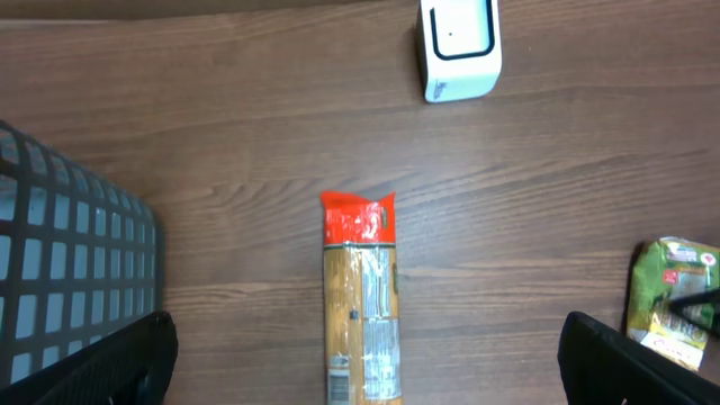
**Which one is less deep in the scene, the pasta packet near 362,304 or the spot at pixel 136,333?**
spot at pixel 136,333

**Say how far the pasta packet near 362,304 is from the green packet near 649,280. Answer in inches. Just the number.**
13.1

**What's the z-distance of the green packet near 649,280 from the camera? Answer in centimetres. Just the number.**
41.6

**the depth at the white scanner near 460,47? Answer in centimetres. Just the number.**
42.9

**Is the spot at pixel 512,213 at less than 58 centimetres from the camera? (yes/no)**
yes

